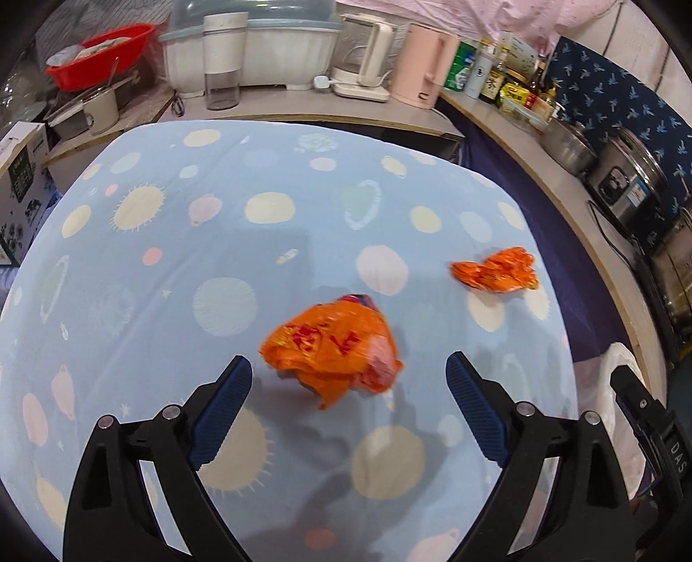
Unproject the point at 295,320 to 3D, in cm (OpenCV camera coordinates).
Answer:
(-2.8, 2.2, 14.0)

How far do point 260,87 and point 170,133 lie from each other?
0.318m

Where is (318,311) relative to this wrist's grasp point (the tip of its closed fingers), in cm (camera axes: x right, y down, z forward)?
(-1.5, -1.9, 0.9)

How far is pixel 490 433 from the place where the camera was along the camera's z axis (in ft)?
0.216

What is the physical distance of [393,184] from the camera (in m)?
0.281

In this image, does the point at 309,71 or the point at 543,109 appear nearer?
the point at 309,71

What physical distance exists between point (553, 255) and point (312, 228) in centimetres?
54.0

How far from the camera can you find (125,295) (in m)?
0.156

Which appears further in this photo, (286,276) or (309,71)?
(309,71)

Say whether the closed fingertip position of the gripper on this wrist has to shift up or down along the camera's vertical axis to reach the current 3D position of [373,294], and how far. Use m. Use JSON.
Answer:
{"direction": "up", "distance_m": 0.024}

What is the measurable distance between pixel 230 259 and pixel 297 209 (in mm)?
79

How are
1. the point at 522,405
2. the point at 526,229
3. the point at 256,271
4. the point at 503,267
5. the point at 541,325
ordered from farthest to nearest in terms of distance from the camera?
the point at 526,229 > the point at 541,325 > the point at 503,267 > the point at 256,271 > the point at 522,405

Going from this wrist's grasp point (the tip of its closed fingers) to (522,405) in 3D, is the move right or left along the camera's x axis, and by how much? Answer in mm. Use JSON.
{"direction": "right", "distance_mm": 57}

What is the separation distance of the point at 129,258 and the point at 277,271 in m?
0.137

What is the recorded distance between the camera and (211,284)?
7.07 inches

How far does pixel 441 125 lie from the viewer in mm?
549

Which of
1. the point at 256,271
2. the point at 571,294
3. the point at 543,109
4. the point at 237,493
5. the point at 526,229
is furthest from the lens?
the point at 543,109

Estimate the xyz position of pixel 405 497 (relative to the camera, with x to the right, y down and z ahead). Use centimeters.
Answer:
(3.8, 14.3, 12.8)

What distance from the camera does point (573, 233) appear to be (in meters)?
0.399

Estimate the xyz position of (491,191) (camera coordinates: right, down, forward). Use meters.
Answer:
(0.223, -0.137, 0.350)

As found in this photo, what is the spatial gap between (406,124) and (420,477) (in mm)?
594

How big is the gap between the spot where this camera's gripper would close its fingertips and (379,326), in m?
0.022

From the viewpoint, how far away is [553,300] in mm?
265

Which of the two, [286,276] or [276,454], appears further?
[286,276]

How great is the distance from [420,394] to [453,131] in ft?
2.040

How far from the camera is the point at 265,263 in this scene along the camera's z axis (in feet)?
0.652

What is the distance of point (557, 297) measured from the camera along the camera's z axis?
0.459 meters
